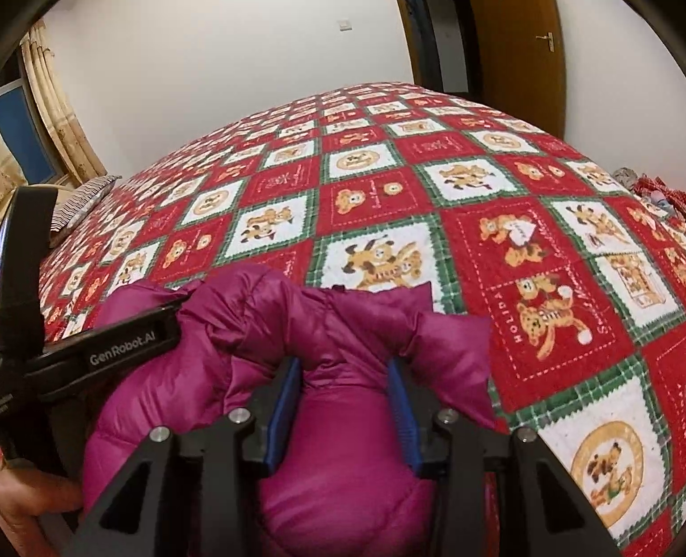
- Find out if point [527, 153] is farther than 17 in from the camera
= Nope
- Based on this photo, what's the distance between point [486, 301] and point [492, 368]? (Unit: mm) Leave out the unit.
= 38
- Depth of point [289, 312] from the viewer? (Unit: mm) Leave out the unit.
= 115
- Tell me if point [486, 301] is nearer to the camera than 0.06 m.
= Nope
